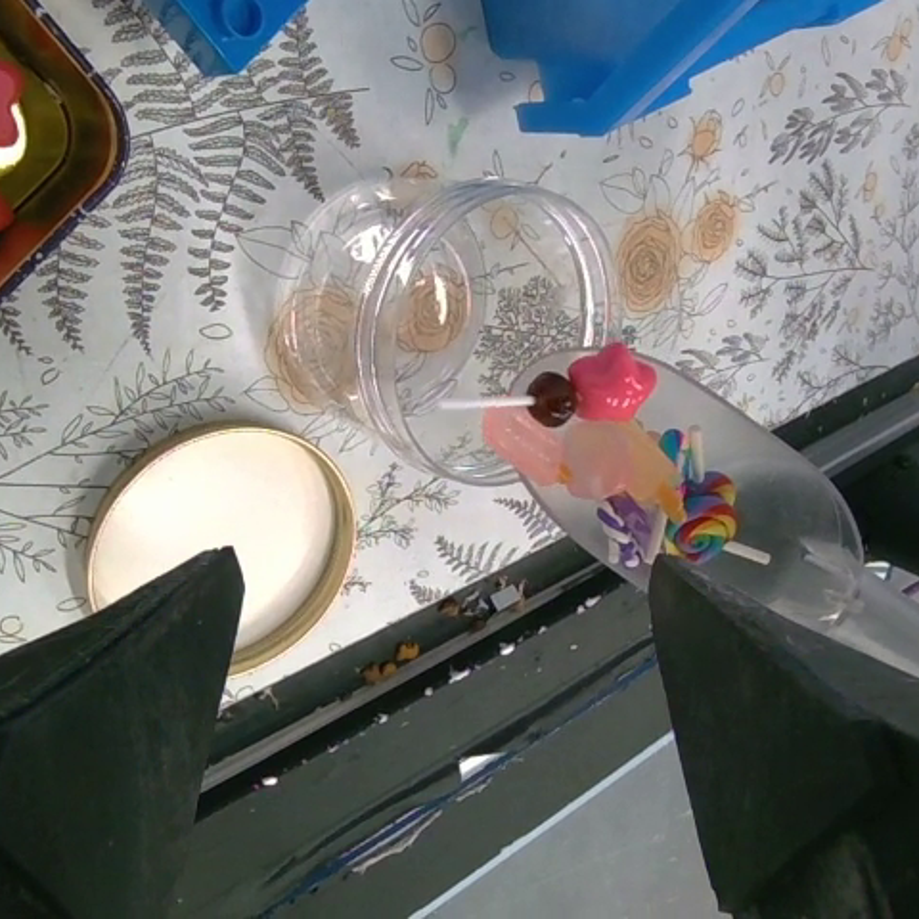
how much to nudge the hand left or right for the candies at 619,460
Right 4.8 centimetres.

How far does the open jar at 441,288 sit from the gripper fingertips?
15.2 centimetres.

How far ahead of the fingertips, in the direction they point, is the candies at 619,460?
6.7 centimetres.

